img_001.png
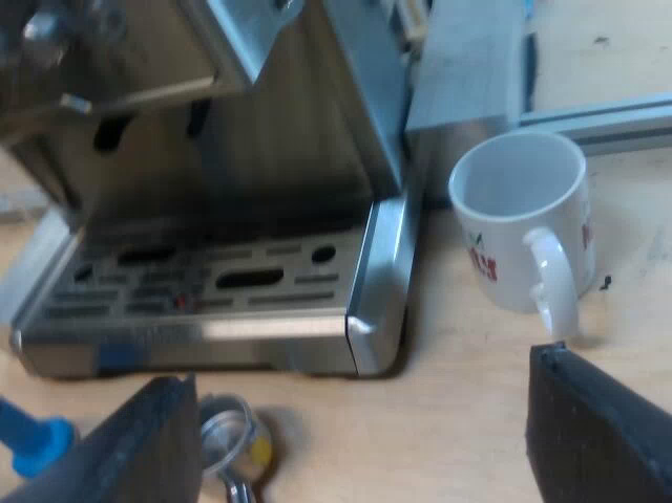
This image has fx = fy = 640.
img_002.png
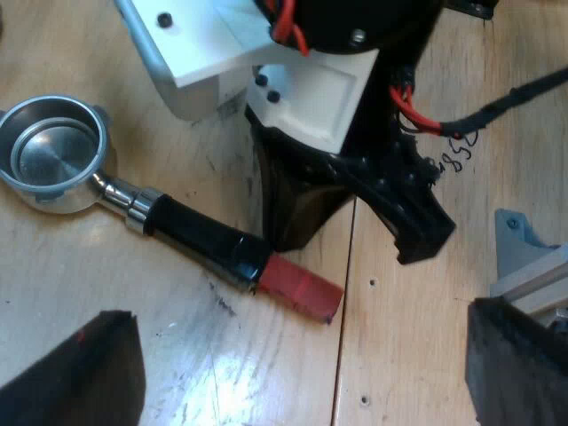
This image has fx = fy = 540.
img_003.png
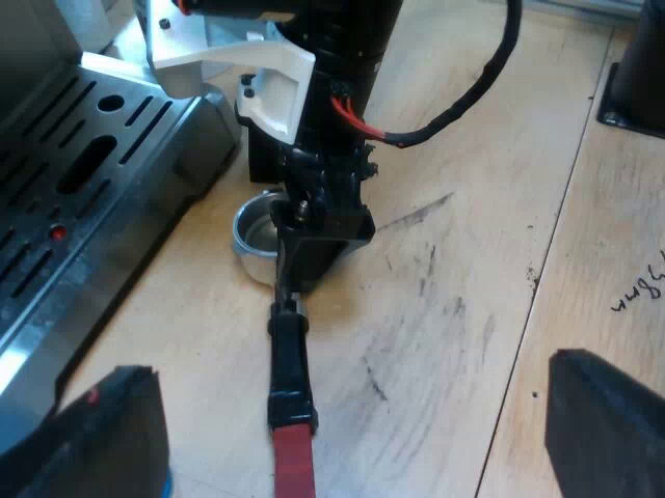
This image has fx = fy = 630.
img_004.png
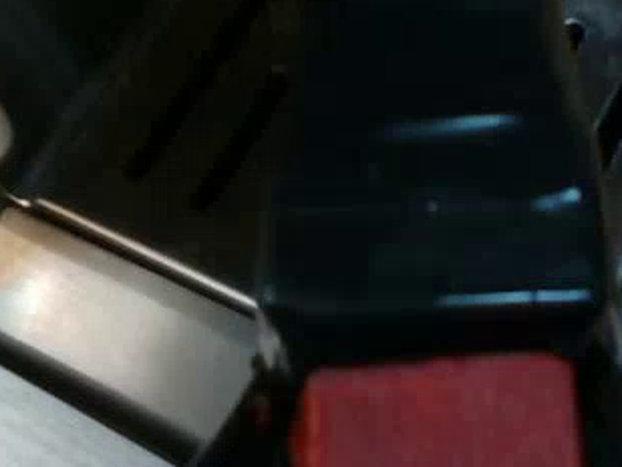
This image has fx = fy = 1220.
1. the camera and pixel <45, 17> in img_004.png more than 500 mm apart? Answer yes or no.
no
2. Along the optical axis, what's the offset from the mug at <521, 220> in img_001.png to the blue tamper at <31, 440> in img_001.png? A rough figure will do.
99 mm
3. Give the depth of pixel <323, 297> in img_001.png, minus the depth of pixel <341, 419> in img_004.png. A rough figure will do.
341 mm
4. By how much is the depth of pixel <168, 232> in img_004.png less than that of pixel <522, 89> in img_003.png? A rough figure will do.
307 mm
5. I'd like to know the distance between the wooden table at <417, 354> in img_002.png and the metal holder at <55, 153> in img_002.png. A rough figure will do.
241 mm
